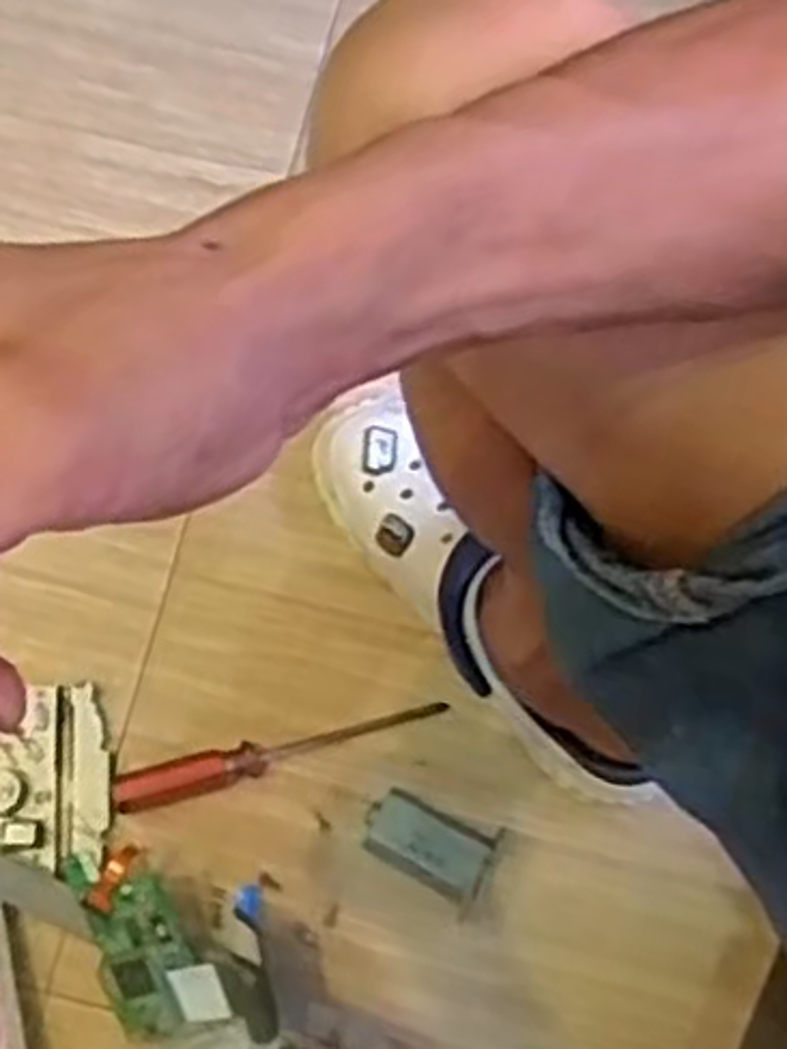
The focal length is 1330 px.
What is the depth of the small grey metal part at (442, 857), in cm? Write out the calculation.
Edge pixels: (364, 819), (493, 876)
Physical size ≈ 7.8 cm
Apparent size = √((493 − 364)² + (876 − 819)²) = 141 px
Depth = focal length × physical size / apparent size = 1330 × 7.8 / 141 = 73.6 cm
